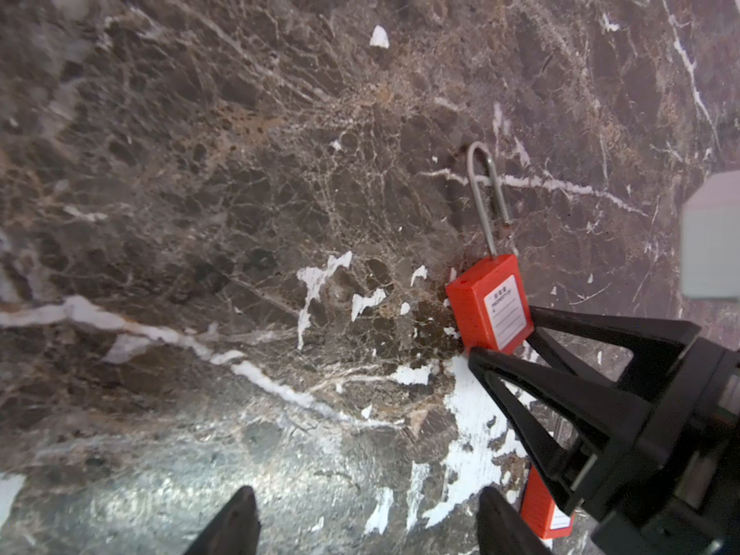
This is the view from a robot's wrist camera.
how far the shackle from gripper fingers
Answer:
About 17.6 cm
How far would my fingertips travel in a straight line to get to the red padlock at (486, 294)?
Answer:
About 11.9 cm
